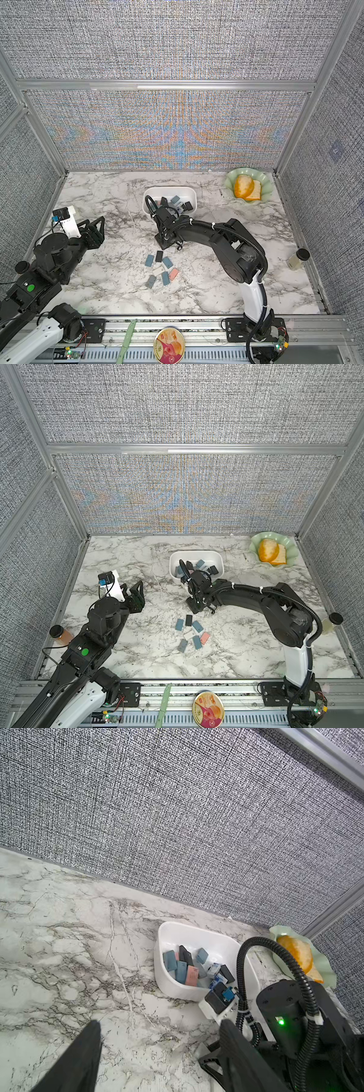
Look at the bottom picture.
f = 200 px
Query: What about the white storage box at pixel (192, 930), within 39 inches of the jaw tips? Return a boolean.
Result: true
